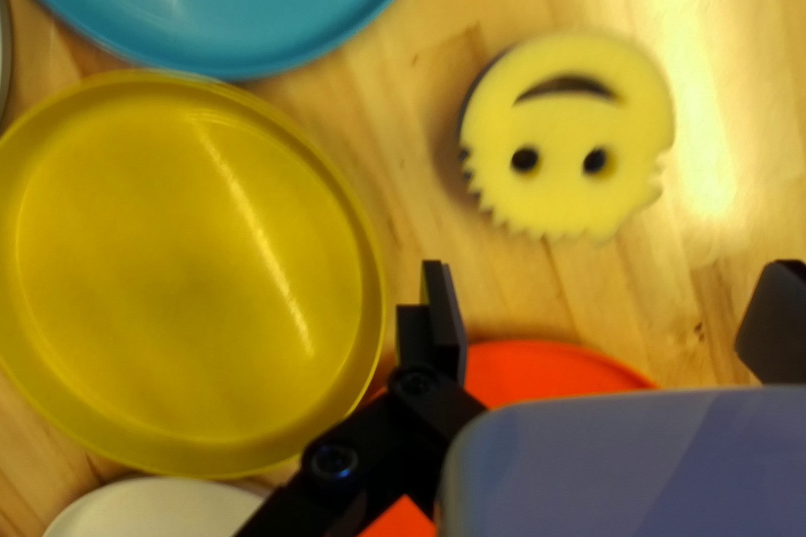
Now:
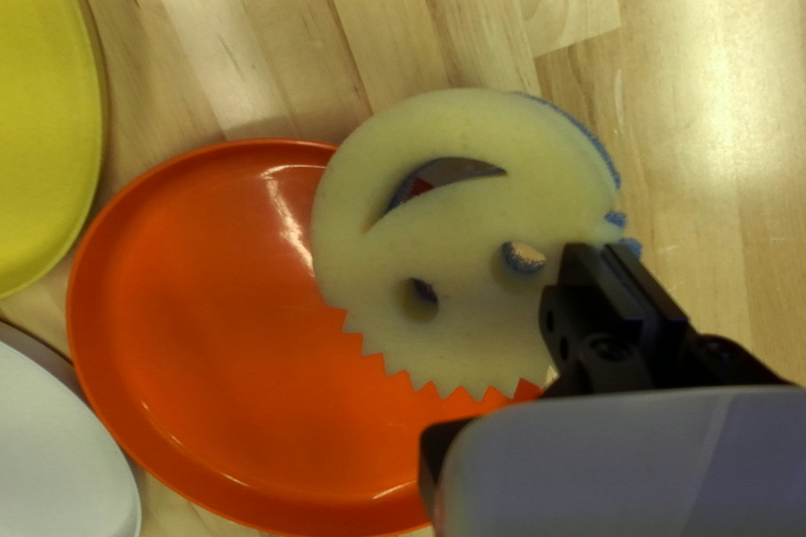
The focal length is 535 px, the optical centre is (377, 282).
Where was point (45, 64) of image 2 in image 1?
[327, 292]
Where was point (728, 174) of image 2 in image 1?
out of view
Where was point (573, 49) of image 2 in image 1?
[716, 263]
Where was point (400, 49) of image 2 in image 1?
[592, 269]
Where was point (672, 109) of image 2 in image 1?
hidden
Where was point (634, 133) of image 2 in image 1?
hidden
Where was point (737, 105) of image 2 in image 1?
out of view
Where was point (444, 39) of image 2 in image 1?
[624, 261]
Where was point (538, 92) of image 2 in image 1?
[692, 291]
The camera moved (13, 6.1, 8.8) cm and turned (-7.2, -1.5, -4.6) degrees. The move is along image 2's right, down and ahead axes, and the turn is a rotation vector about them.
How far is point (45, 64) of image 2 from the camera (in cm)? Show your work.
Match in image 1: (327, 292)
Lens distortion: small
Without the rotation = (327, 292) rotated by (7.2, 1.5, 4.6) degrees = (343, 221)
Shift in x = 343 - 45 = 298 px
Pixels from centre = 343 - 377 = -34 px
Depth = (focal length · move right - pixels from centre · move ahead) / shift = (535 · 13 - (-34) · 8.8) / 298 = (6955 - (-299.2)) / 298 = 7254.2 / 298 = 24.3 cm
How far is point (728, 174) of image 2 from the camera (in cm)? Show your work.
Match in image 1: out of view, so can't triangulate
Depth ≈ 23.4 cm
